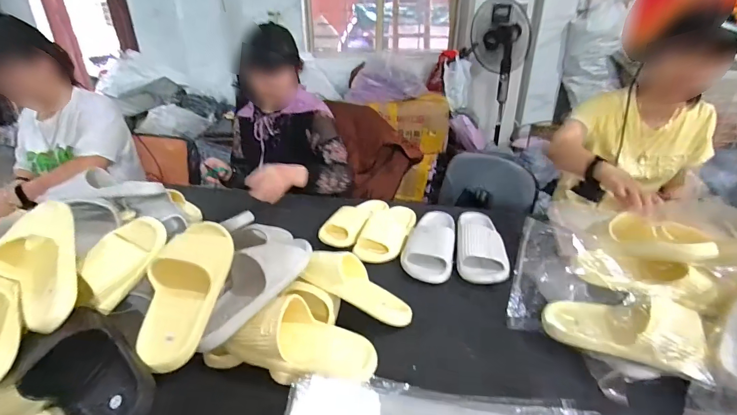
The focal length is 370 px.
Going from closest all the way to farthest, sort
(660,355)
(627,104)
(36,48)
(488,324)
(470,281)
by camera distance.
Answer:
(660,355) < (488,324) < (470,281) < (627,104) < (36,48)

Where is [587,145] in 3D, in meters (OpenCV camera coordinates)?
(0.650, -0.185, 1.103)

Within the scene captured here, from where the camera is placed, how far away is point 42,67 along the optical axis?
1.270m

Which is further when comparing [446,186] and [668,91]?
[446,186]

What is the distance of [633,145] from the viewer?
1103mm

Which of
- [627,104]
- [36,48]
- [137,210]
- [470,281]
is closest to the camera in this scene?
[470,281]

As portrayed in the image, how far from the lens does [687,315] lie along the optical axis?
548 mm

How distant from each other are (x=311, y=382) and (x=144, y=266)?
33.9cm

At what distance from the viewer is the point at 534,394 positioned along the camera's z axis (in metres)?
0.562

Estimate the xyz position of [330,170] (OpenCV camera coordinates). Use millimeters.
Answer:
(-116, -112, 1132)

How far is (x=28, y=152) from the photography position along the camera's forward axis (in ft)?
4.348

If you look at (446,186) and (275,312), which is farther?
(446,186)

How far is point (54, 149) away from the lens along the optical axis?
4.262 ft

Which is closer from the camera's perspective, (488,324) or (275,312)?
(275,312)

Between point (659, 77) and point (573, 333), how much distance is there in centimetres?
83.3

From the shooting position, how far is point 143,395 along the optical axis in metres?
0.457

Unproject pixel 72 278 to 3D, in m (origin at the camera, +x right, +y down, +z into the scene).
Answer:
(-0.422, 0.101, 0.529)

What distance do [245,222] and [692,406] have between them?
74.3 centimetres

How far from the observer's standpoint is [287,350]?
55.4 centimetres

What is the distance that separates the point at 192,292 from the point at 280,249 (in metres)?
0.175

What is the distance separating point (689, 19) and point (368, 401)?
1.108 metres

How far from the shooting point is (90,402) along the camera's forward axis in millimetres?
462

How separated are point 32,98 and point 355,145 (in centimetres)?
117.0
